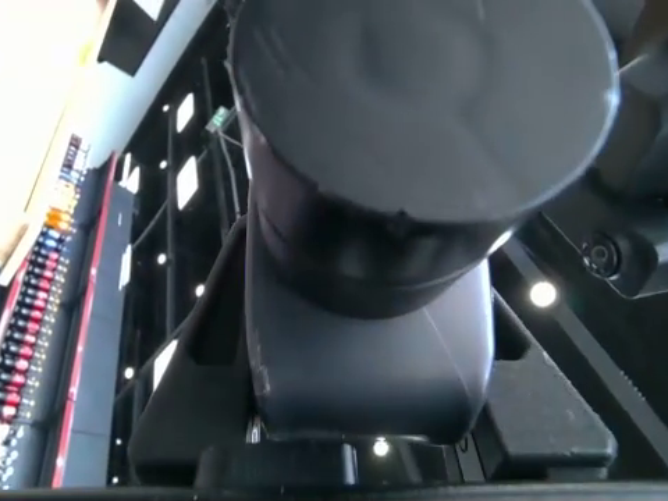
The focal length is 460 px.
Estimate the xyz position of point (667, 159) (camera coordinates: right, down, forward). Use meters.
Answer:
(0.124, -0.034, 0.180)

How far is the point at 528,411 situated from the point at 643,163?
144mm

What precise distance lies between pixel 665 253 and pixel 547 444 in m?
0.13

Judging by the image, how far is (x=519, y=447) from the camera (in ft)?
0.24

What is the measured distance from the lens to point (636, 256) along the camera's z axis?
17.7 cm

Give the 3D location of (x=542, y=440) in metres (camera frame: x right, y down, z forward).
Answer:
(0.033, 0.030, 0.075)

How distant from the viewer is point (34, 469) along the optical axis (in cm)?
228.2

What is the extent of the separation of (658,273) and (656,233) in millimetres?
15

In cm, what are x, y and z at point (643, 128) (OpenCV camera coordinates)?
(11.3, -4.5, 17.6)

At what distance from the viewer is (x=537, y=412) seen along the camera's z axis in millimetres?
79

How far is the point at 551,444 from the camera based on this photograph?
74 millimetres

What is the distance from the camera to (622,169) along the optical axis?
0.19 metres

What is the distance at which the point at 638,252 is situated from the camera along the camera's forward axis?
17.6 centimetres

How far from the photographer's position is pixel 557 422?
0.08 m

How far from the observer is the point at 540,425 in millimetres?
77

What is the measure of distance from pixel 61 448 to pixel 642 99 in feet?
9.64
